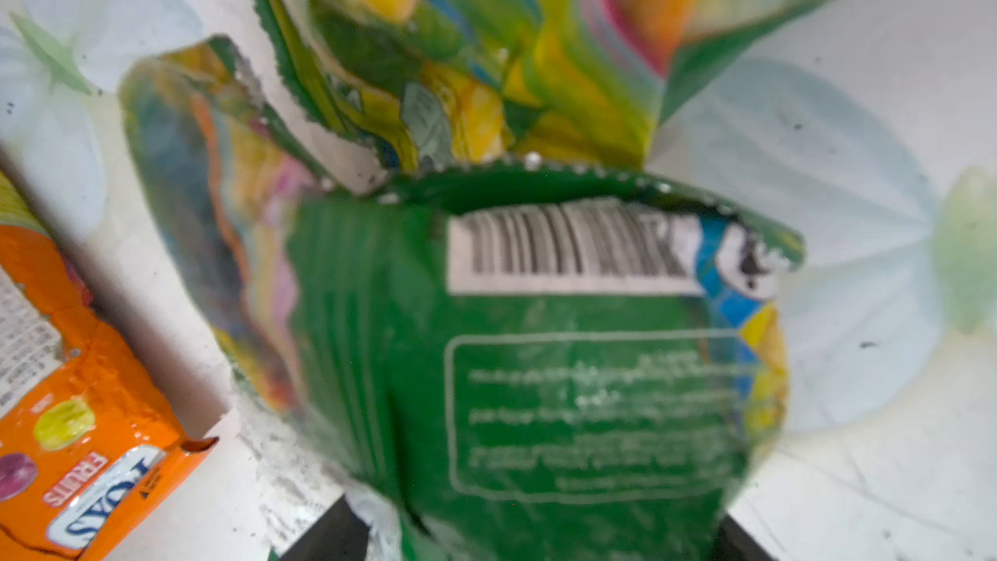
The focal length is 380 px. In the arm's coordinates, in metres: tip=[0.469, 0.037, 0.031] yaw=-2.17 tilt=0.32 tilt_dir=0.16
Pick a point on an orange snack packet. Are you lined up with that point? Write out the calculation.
Orange snack packet: at (85, 438)
Going straight down, the gripper lands at: (532, 464)
Offset right in the picture ~ -0.129 m
Offset up in the picture ~ 0.006 m
Picture right, in the arm's axes = (cos(yaw), sin(yaw)) = (cos(-2.17), sin(-2.17)) = (-0.564, -0.826)
Picture up, in the arm's axes = (-sin(yaw), cos(yaw)) = (0.826, -0.564)
Move = offset right * picture right + offset up * picture up = -0.129 * (-0.564, -0.826) + 0.006 * (0.826, -0.564) = (0.078, 0.103) m
Target = tip + move = (0.469, 0.037) + (0.078, 0.103) = (0.547, 0.140) m
Length of the move = sqrt(0.078**2 + 0.103**2) = 0.129 m
Lined up (within 0.02 m)? 0.129 >= 0.02, so no
